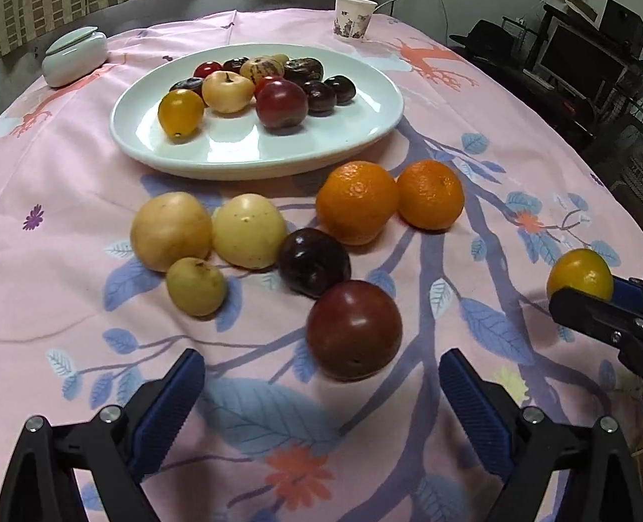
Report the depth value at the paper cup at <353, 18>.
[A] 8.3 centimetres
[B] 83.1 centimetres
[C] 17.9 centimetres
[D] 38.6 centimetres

[D] 38.6 centimetres

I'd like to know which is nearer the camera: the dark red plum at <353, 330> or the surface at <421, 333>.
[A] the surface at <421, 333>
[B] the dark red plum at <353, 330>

[B] the dark red plum at <353, 330>

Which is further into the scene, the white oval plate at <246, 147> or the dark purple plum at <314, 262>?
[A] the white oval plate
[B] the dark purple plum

[A] the white oval plate

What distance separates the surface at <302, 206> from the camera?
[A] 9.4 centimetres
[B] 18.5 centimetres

[B] 18.5 centimetres

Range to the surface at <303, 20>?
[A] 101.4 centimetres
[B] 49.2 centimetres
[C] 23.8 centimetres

[B] 49.2 centimetres

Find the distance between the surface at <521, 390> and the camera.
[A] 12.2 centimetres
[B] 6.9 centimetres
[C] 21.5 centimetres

[A] 12.2 centimetres

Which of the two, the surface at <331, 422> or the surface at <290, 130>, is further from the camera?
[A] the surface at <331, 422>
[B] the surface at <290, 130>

[B] the surface at <290, 130>

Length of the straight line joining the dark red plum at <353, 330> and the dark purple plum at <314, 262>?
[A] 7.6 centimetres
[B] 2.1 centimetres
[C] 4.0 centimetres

[C] 4.0 centimetres

